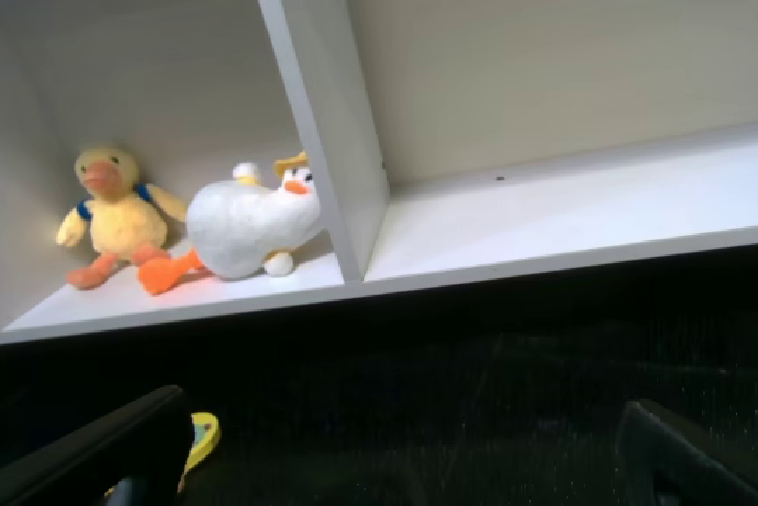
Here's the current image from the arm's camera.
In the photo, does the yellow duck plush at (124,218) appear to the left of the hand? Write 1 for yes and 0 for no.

1

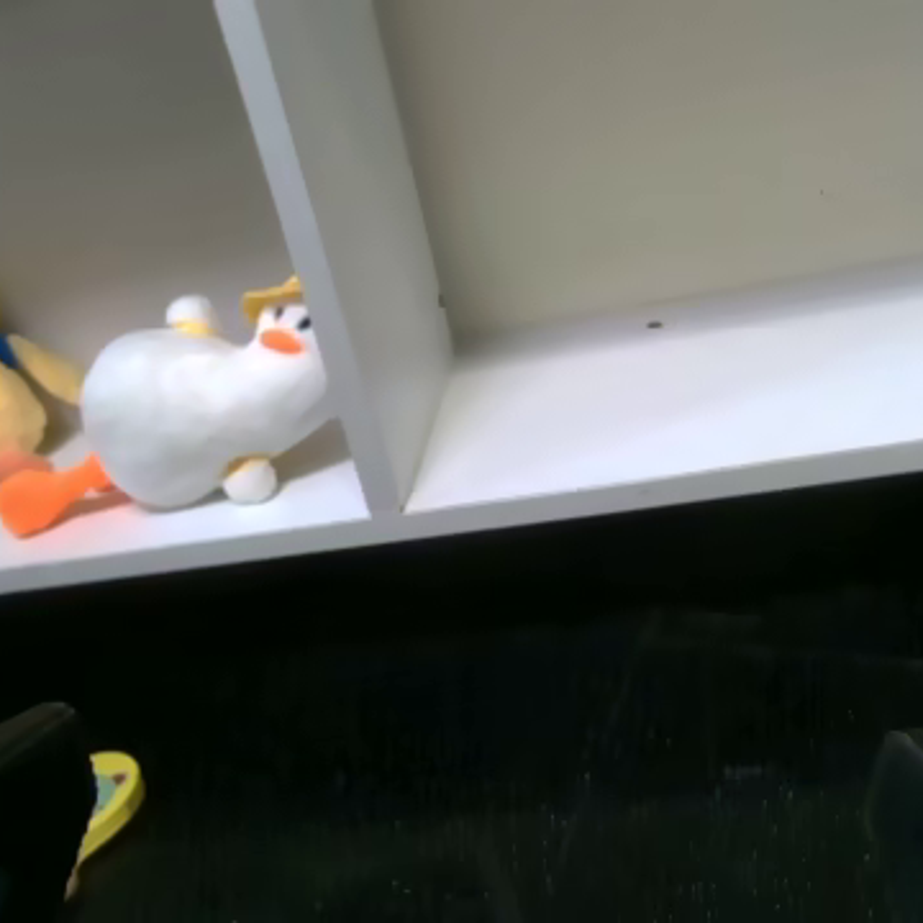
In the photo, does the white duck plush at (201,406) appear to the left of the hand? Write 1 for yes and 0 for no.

1

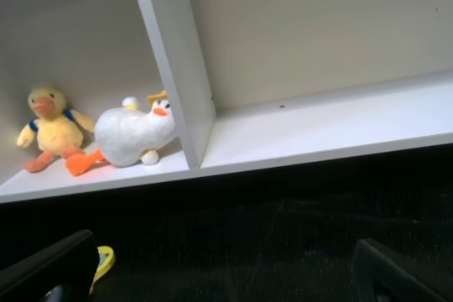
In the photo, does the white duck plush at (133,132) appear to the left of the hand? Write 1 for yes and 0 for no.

1

